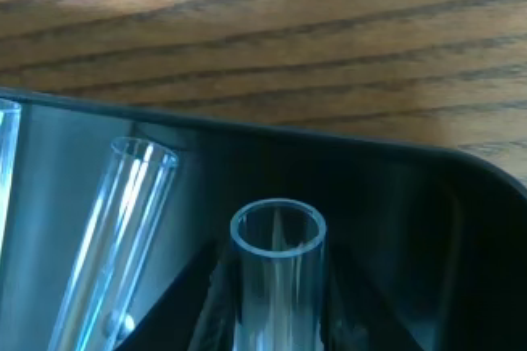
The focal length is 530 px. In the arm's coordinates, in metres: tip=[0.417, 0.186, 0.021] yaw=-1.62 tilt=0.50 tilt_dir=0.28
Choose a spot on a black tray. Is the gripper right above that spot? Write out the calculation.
Black tray: at (444, 226)
Going straight down, the gripper lands at: (276, 269)
Offset right in the picture ≈ 0.035 m
Offset up in the picture ≈ 0.003 m
Picture right, in the arm's axes = (cos(yaw), sin(yaw)) = (cos(-1.62), sin(-1.62)) = (-0.049, -0.999)
Picture up, in the arm's axes = (-sin(yaw), cos(yaw)) = (0.999, -0.049)
Move = offset right · picture right + offset up · picture up = 0.035 · (-0.049, -0.999) + 0.003 · (0.999, -0.049) = (0.001, -0.035) m
Target = tip + move = (0.417, 0.186) + (0.001, -0.035) = (0.418, 0.151) m
Length of the move = √(0.001² + (-0.035)²) = 0.035 m
Lined up (within 0.02 m)? 0.035 ≥ 0.02, so no
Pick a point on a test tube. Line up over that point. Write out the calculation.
Test tube: at (89, 330)
Going straight down, the gripper lands at: (276, 269)
Offset right in the picture ≈ -0.057 m
Offset up in the picture ≈ -0.033 m
Picture right, in the arm's axes = (cos(yaw), sin(yaw)) = (cos(-1.62), sin(-1.62)) = (-0.049, -0.999)
Picture up, in the arm's axes = (-sin(yaw), cos(yaw)) = (0.999, -0.049)
Move = offset right · picture right + offset up · picture up = -0.057 · (-0.049, -0.999) + (-0.033) · (0.999, -0.049) = (-0.030, 0.059) m
Target = tip + move = (0.417, 0.186) + (-0.030, 0.059) = (0.387, 0.245) m
Length of the move = √((-0.030)² + 0.059²) = 0.066 m
Lined up to begin with (within 0.02 m)? 0.066 ≥ 0.02, so no
